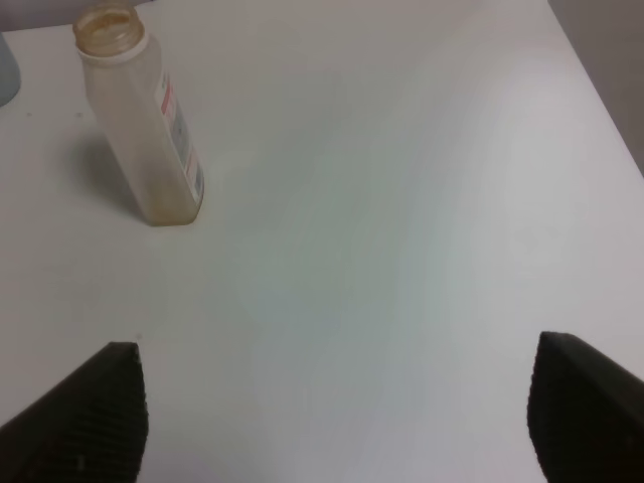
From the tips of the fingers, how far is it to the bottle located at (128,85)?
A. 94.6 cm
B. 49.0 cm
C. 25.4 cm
C.
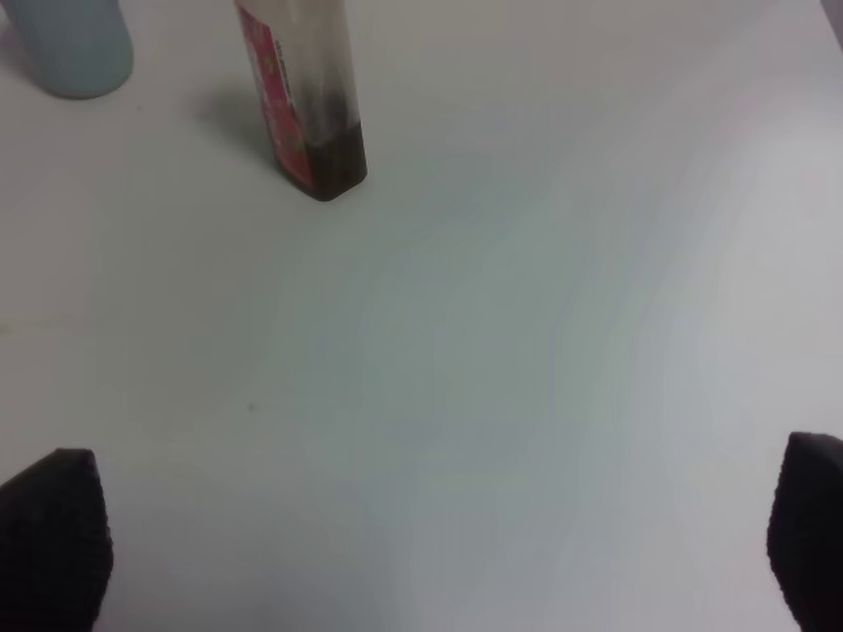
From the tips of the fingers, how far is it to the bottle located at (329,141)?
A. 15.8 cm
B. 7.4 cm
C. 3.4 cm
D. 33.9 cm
D.
